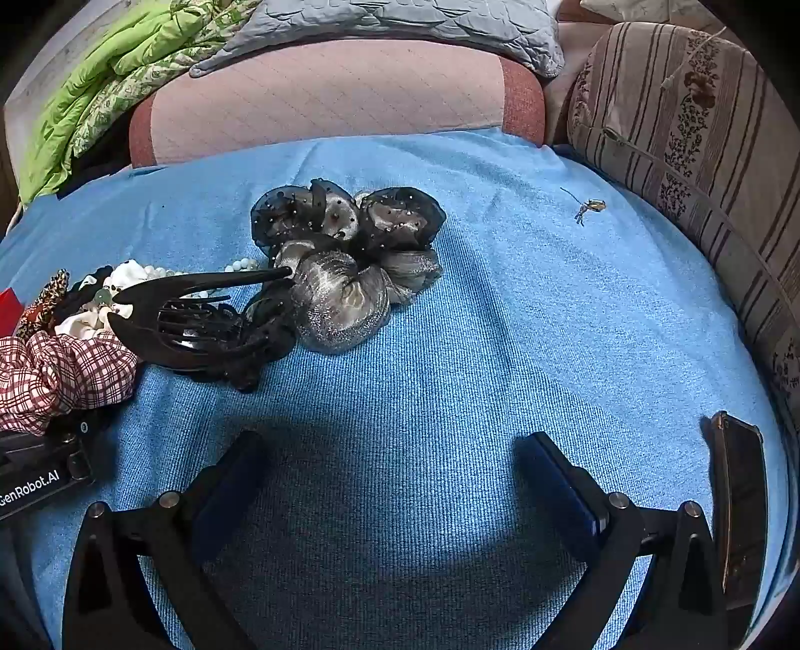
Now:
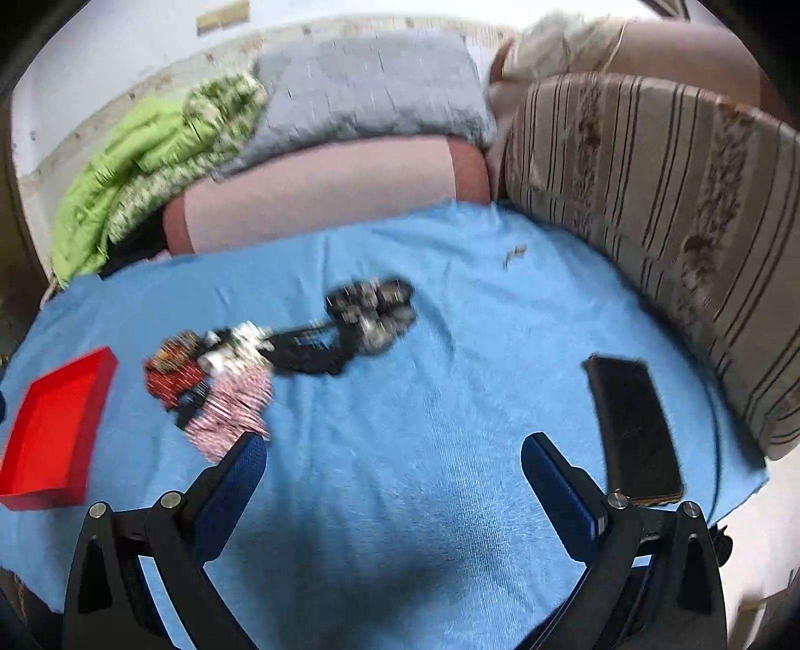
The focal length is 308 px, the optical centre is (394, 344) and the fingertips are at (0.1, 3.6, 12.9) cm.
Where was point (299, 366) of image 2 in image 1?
[166, 354]
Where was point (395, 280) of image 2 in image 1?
[404, 193]
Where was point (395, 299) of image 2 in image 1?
[398, 227]
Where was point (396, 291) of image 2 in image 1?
[403, 210]
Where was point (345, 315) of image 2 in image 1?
[282, 253]
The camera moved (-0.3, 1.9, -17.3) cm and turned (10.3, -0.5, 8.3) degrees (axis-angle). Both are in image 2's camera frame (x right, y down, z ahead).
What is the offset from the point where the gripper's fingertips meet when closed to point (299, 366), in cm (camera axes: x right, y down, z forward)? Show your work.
In image 1: (166, 354)
Lens distortion: too large to triangulate
Estimated depth ≈ 27.4 cm
Right of the camera ≈ -8.8 cm
Down from the camera ≈ 2.0 cm
From the fingertips = (right, down, depth) - fingertips = (-8.8, 2.0, 27.4) - (0.1, 3.6, 12.9) = (-8.9, -1.6, 14.5) cm
Would closing now pinch that exact spot? no
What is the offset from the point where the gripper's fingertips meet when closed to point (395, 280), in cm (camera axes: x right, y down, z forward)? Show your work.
In image 1: (404, 193)
Lens distortion: too large to triangulate
Estimated depth ≈ 32.3 cm
Right of the camera ≈ 0.0 cm
Down from the camera ≈ -6.9 cm
From the fingertips = (right, down, depth) - fingertips = (0.0, -6.9, 32.3) - (0.1, 3.6, 12.9) = (-0.1, -10.5, 19.4) cm
Would closing now pinch that exact spot? no
